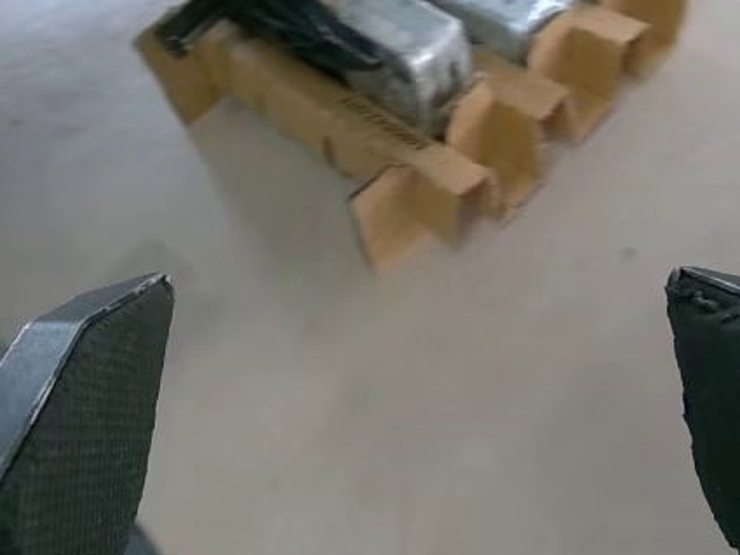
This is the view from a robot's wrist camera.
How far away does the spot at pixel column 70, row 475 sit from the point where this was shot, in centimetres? 6.7 cm.
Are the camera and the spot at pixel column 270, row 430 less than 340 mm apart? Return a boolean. True
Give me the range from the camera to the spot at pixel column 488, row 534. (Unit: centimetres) 20.7 cm.
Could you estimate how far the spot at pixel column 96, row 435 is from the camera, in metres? 0.073 m.
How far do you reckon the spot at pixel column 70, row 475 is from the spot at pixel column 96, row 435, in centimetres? 0.7 cm.
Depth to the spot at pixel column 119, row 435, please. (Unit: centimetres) 8.0 cm.
